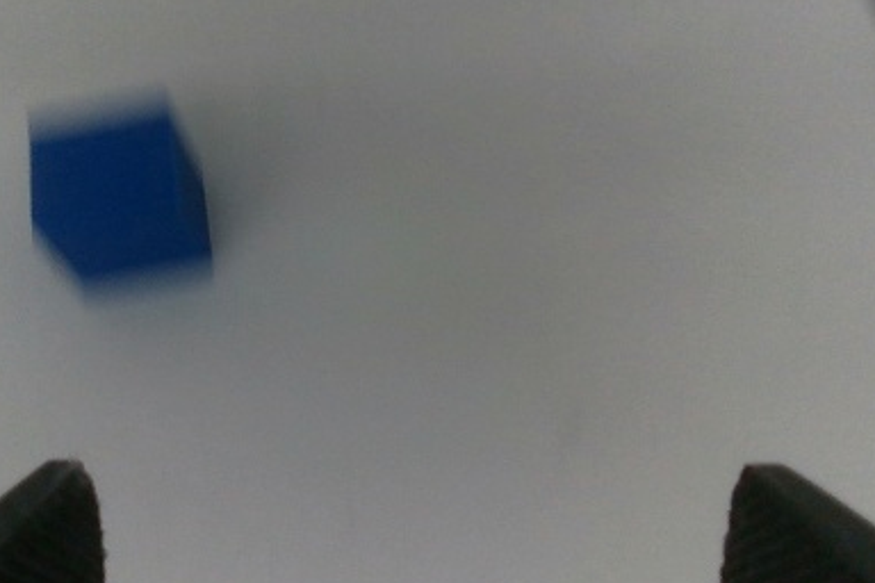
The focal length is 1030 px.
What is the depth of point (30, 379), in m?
0.374
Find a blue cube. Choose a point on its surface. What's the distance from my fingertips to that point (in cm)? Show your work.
Where the fingertips would meet: at (415, 531), depth ≈ 11.9 cm
Blue cube: at (117, 190), depth ≈ 34.7 cm
Forward = object depth - fingertip depth = 34.7 - 11.9 = 22.8 cm
Right of the fingertips ≈ -8.8 cm
Down from the fingertips ≈ -5.4 cm
Straight-line distance = √(forward² + right² + down²) = √(22.8² + (-8.8)² + (-5.4)²) = 25.0 cm
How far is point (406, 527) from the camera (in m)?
0.338
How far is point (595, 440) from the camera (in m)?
0.343
